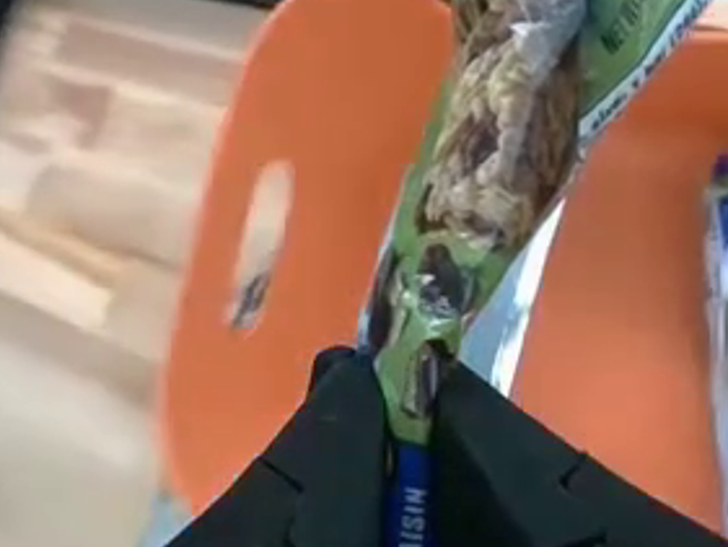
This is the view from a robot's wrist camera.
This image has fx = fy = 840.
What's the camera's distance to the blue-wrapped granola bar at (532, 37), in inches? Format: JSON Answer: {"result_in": 3.8}
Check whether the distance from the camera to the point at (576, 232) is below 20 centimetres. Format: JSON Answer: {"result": false}
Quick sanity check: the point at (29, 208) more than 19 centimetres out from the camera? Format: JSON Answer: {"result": true}
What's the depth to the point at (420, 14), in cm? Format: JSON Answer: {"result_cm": 27.4}
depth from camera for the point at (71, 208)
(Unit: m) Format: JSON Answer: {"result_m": 0.449}
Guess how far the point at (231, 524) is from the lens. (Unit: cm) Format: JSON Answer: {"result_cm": 6.4}
